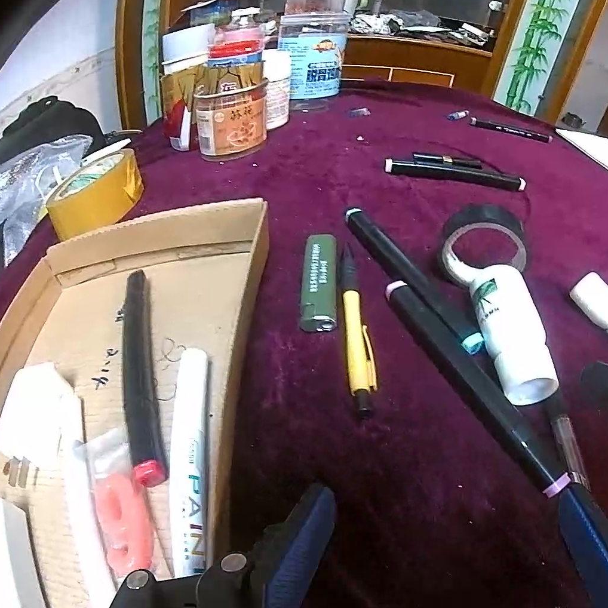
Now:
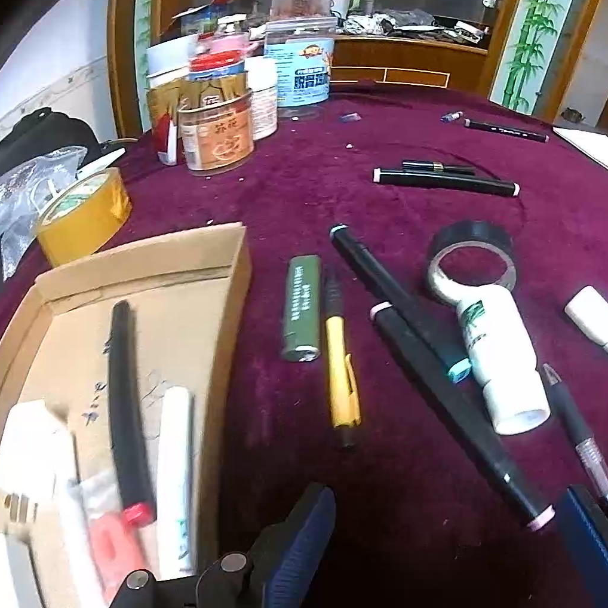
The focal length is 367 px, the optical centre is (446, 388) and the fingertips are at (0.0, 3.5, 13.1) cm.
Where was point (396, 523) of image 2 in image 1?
[409, 488]
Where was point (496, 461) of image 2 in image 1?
[512, 428]
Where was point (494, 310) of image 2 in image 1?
[506, 287]
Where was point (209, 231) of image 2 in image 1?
[230, 205]
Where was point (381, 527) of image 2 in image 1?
[394, 493]
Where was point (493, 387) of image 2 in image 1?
[504, 359]
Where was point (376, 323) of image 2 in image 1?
[392, 298]
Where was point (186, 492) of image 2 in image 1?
[201, 451]
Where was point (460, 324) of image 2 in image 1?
[473, 301]
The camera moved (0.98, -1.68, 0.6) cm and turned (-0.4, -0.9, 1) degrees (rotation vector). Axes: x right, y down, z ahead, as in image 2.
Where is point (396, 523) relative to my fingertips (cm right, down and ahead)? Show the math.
Match in image 1: (409, 488)
Lens distortion: too large to triangulate
Estimated depth ≈ 15.4 cm
Right of the camera ≈ -2.2 cm
Down from the camera ≈ 6.0 cm
From the fingertips = (right, down, depth) − fingertips = (-2.2, 6.0, 15.4) − (0.0, 3.5, 13.1) = (-2.2, 2.5, 2.3) cm
Would the fingertips close on that exact spot? no
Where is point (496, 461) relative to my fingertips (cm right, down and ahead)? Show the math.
Match in image 1: (512, 428)
Lens distortion: small
Without the rotation = (512, 428) rotated by (0.4, 0.9, -1) degrees = (519, 424)
Parallax in y = 424 − 461 = -37 px
Pixels from centre = 424 − 388 = 36 px
Depth = (focal length × move down − pixels from centre × move ahead) / parallax = (367 × (-1.68) − 36 × 0.6) / (-37) = (-616.56 − 21.6) / (-37) = -638.16 / (-37) = 17.2 cm
Right of the camera = (x − centre x) × depth / focal length = (496 − 446) × 17.2 / 367 = 2.3 cm
Down from the camera = (y − centre y) × depth / focal length = (461 − 388) × 17.2 / 367 = 3.4 cm
From the fingertips = (right, down, depth) − fingertips = (2.3, 3.4, 17.2) − (0.0, 3.5, 13.1) = (2.3, -0.1, 4.1) cm
Would the fingertips close on that exact spot? no
